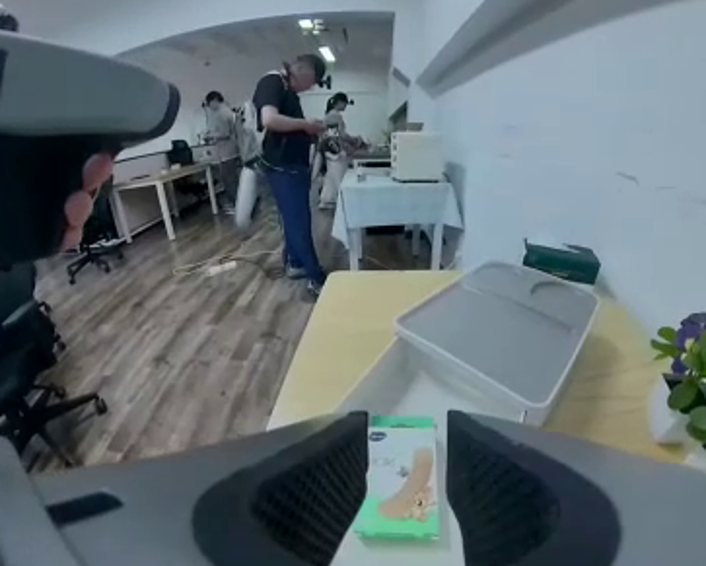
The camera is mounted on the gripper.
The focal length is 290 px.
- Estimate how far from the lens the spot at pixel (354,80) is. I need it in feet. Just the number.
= 15
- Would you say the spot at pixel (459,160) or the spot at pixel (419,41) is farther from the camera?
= spot at pixel (419,41)
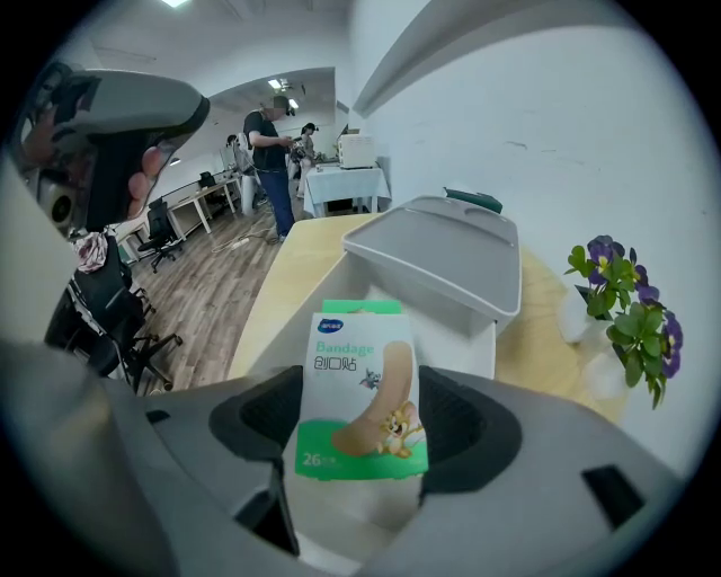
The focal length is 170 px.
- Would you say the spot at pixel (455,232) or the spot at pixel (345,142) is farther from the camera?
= spot at pixel (345,142)
